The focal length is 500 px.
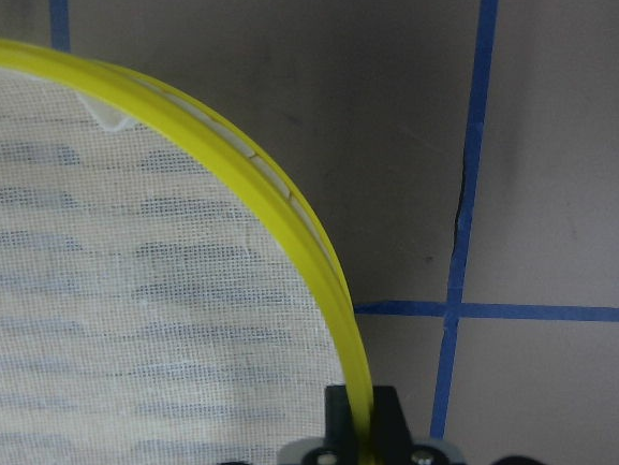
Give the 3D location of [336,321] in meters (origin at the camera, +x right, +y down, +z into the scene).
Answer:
(0.007, 0.024, 0.136)

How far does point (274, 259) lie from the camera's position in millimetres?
172

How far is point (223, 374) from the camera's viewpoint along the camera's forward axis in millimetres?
196

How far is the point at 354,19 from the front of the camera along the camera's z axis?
27.5 centimetres

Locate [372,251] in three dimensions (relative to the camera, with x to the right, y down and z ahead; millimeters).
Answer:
(40, 12, 309)

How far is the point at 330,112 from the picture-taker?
28.7cm

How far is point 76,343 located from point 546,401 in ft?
0.977

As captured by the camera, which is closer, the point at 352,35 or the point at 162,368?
the point at 162,368

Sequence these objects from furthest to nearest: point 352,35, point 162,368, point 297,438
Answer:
1. point 352,35
2. point 162,368
3. point 297,438

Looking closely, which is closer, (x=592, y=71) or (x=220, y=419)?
(x=220, y=419)

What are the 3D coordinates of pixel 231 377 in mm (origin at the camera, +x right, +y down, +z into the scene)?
(-31, 57, 196)

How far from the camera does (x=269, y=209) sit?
0.425 ft

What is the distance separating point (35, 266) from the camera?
19.2 cm

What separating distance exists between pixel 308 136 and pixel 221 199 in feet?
0.441

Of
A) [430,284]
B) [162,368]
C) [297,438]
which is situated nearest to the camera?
[297,438]

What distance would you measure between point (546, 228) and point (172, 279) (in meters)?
0.230

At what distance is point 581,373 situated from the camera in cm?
33.1

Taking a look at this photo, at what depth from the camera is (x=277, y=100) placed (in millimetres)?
286

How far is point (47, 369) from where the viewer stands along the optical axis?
0.216m

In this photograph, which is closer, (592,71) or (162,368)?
(162,368)

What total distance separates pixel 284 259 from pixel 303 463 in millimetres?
71

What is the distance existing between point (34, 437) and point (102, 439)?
2.8 centimetres

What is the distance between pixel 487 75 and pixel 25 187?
0.790ft
